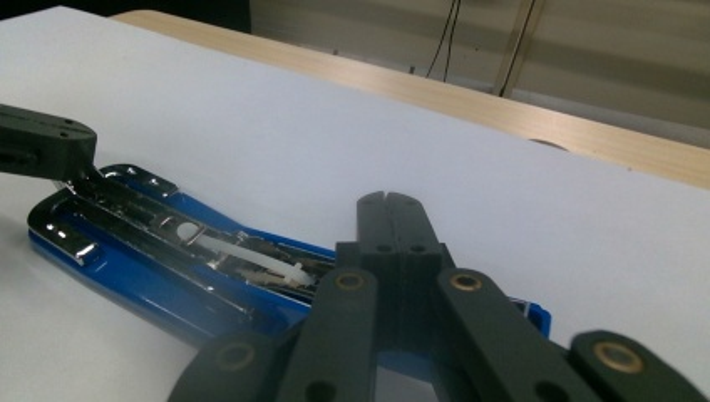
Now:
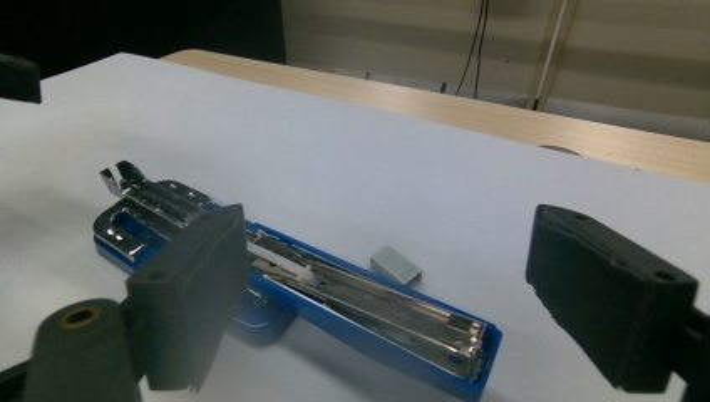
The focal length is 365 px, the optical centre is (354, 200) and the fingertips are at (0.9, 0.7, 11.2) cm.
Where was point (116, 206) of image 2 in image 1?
[55, 197]
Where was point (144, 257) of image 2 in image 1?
[96, 259]
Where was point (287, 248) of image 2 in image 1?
[273, 247]
